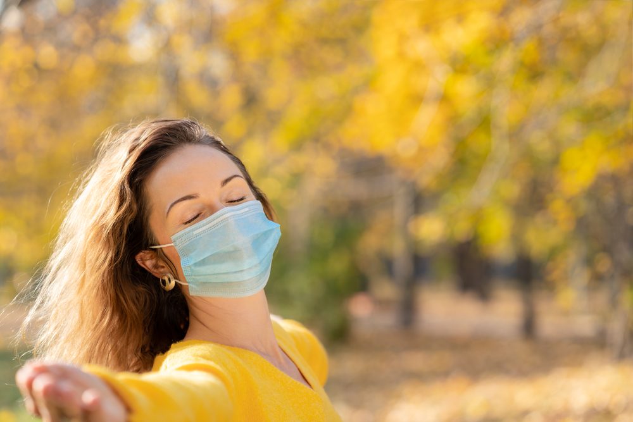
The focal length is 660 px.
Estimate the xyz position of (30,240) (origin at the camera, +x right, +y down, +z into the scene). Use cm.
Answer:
(-374, 38, 860)

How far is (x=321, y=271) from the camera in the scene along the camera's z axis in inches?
524

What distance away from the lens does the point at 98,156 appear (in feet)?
7.05

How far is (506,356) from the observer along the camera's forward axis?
12.5 meters

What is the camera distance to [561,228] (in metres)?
10.7

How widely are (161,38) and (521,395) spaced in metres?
6.41

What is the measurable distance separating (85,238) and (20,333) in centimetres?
47

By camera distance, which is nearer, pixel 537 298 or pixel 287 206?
pixel 287 206

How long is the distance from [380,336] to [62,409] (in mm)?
14180

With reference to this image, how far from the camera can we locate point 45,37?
298 inches

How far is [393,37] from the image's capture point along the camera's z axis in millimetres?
6004

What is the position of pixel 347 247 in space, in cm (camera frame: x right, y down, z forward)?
(68, 78, 1428)

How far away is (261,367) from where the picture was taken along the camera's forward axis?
1656 millimetres

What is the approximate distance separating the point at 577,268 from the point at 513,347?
223 cm

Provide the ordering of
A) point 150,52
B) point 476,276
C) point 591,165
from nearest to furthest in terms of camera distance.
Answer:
point 591,165 < point 150,52 < point 476,276

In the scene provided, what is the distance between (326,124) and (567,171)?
4.30 meters

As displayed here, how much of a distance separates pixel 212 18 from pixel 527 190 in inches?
304

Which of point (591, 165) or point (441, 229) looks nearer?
point (591, 165)

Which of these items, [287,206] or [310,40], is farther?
[287,206]

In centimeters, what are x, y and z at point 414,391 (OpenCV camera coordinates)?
(147, 272, 990)

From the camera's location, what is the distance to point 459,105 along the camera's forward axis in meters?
5.82

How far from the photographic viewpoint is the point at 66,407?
1035 mm

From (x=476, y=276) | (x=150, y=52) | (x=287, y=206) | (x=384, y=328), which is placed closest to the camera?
(x=150, y=52)
